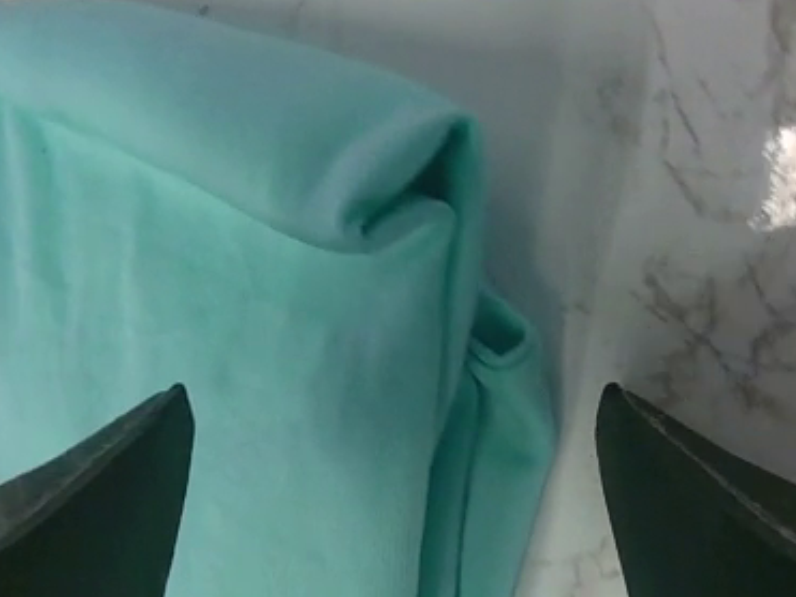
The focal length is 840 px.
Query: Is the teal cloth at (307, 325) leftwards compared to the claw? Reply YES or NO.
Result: YES
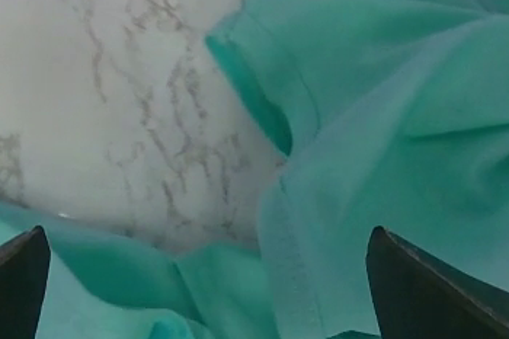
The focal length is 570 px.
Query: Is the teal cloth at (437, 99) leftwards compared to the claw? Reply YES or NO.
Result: NO
